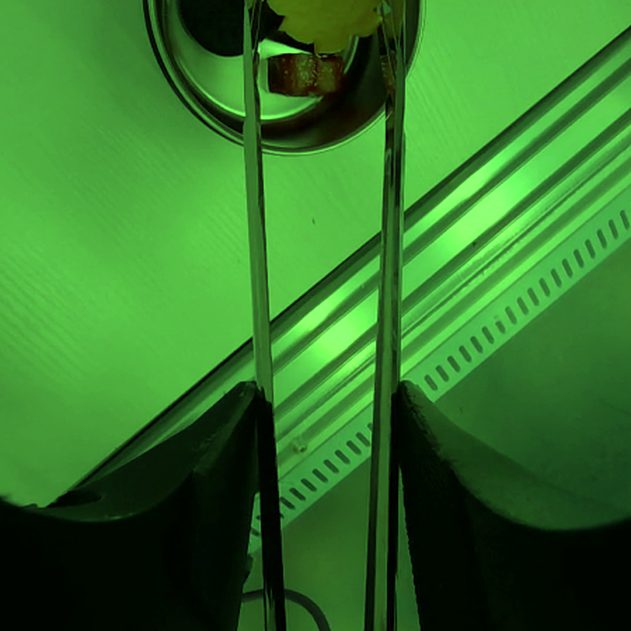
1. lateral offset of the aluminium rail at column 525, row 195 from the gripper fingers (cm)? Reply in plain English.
About 13.4 cm to the right, I think.
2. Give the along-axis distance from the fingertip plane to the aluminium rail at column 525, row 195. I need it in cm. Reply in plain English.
22.3 cm more.
